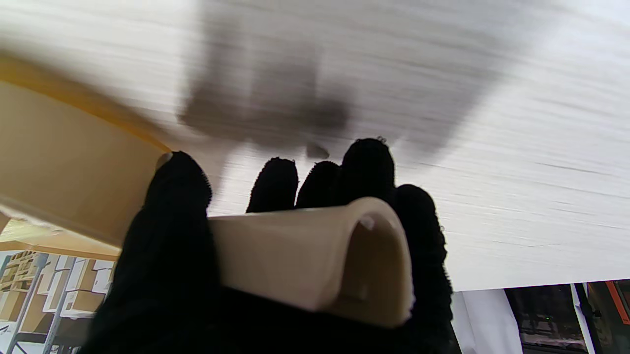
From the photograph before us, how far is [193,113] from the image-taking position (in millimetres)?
115

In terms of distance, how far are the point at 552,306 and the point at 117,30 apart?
2.252 meters

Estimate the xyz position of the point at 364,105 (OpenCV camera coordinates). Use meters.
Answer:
(0.023, -0.029, 0.100)

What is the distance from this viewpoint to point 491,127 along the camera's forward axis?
10.3 centimetres

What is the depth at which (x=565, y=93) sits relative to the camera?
0.281ft

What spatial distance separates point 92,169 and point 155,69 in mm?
47

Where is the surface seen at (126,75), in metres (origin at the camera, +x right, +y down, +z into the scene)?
(-0.066, -0.040, 0.099)

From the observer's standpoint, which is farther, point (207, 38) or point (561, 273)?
point (561, 273)

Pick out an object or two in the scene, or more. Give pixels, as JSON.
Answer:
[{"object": "dustpan handle", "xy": [305, 257]}]

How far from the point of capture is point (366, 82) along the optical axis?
90 mm

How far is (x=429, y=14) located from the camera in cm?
6.9

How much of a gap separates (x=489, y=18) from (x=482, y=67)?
16 millimetres

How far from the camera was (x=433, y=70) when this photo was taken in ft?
0.273

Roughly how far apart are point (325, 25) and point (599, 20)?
0.068 metres

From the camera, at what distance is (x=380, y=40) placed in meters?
0.076

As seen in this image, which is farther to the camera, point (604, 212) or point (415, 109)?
point (604, 212)

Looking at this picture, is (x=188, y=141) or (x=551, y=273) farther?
(x=551, y=273)

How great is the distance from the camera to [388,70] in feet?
0.279
